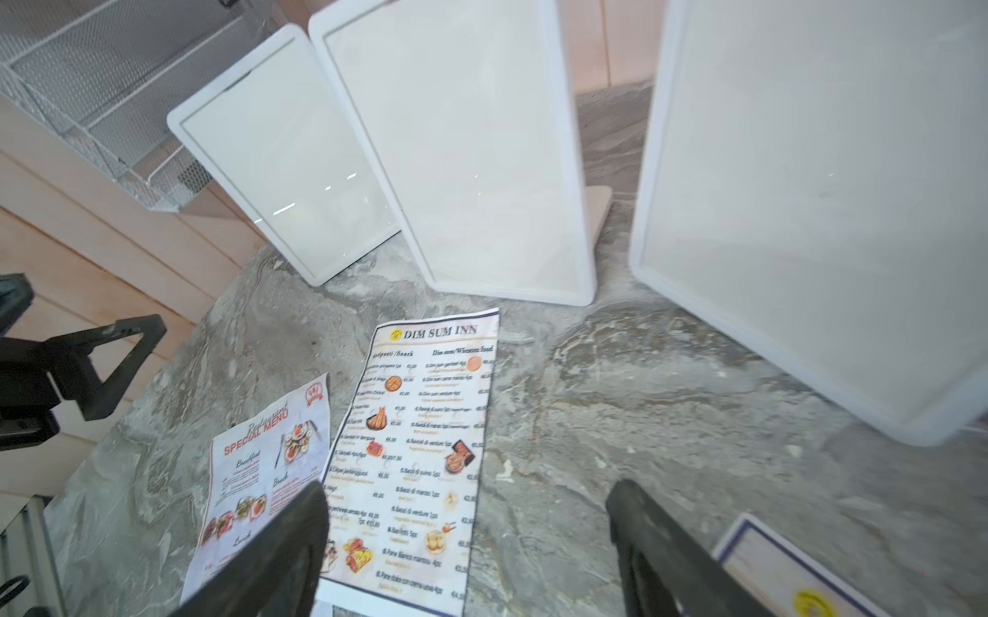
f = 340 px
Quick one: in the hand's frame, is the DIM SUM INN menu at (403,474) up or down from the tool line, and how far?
136 millimeters down

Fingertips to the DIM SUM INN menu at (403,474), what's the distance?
Roughly 187 millimeters

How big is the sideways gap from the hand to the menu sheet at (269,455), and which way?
199 millimeters to the left

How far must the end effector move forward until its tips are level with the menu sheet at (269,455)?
Roughly 172 millimeters

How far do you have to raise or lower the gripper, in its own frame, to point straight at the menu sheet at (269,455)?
182 millimeters down

